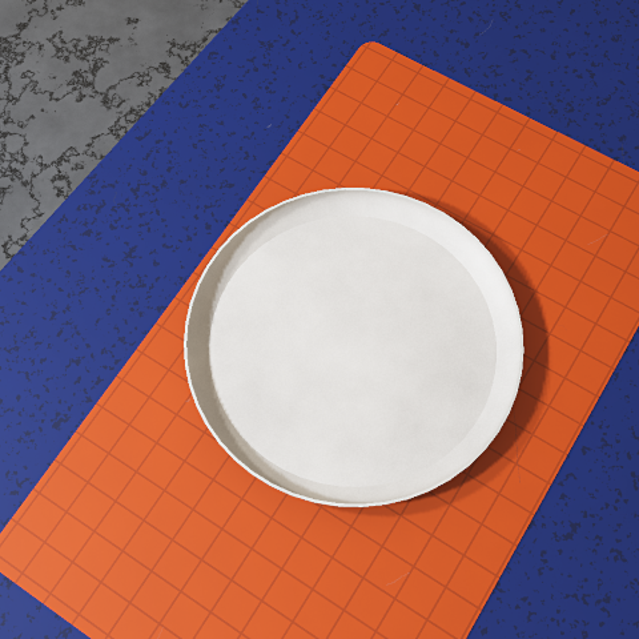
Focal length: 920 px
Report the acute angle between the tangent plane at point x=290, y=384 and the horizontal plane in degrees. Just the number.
0
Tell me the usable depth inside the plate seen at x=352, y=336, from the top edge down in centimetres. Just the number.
1.0
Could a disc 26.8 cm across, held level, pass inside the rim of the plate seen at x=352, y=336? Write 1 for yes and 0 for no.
0
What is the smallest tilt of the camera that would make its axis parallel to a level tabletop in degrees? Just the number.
69
